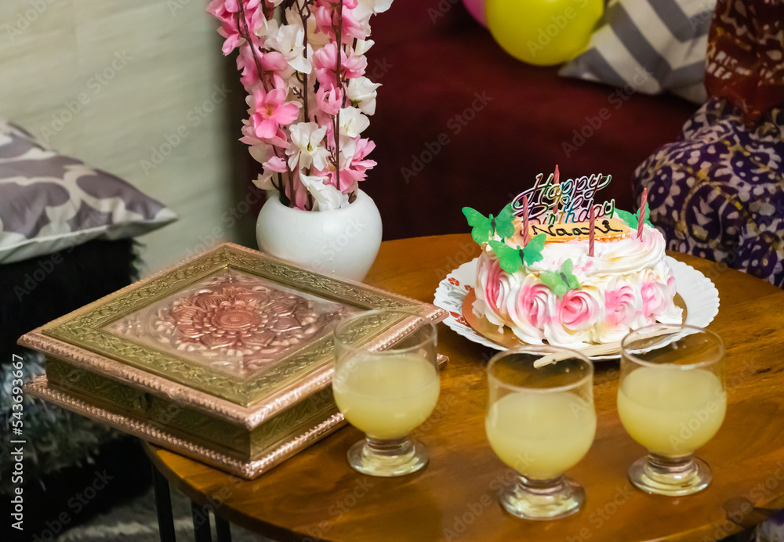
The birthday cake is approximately 15.9 centimetres in width.
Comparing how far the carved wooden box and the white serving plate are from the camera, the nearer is the carved wooden box.
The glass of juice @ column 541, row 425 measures 7.0 centimetres across.
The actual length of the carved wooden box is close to 30.4 centimetres.
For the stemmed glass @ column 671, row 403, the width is 7.1 centimetres.
